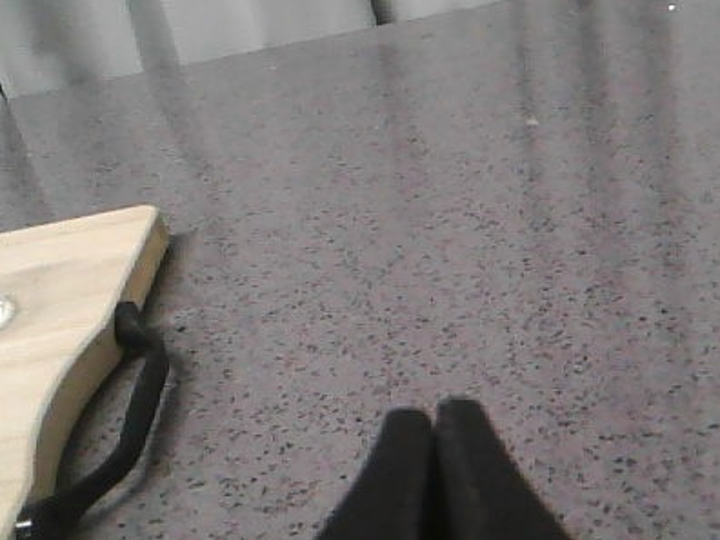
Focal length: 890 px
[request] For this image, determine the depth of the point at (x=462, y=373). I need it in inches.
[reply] 10.5 in.
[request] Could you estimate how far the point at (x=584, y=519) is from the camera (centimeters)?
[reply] 20.6 cm.
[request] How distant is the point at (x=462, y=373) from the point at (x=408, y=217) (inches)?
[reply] 4.6 in.
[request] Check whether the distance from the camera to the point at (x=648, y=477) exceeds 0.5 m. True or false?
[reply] False.
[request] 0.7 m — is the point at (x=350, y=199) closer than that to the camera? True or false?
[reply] True.
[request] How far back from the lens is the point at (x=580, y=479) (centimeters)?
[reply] 21.7 cm.
